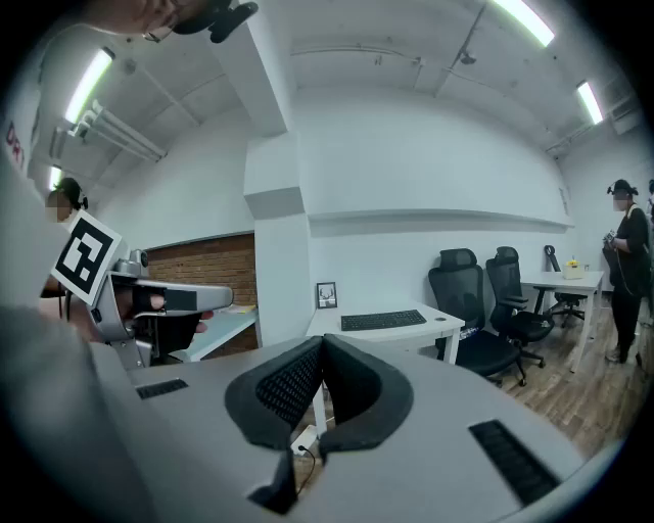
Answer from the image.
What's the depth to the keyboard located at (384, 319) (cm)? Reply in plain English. 75.0 centimetres or so.
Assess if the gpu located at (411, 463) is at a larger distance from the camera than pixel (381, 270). I can't see the gpu here.
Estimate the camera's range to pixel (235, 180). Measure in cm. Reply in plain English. Estimated at 120.2 centimetres.
